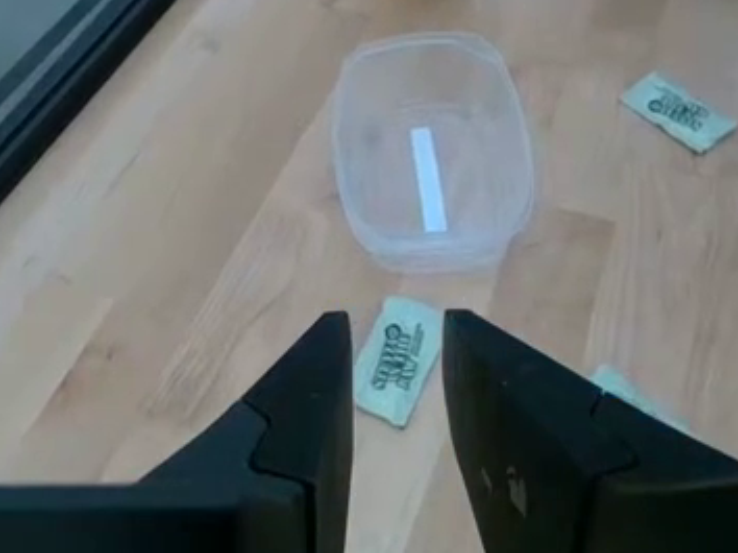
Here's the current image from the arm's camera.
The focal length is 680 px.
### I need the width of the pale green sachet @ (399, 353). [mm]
33

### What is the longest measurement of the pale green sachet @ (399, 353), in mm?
60

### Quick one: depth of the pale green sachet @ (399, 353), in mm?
324

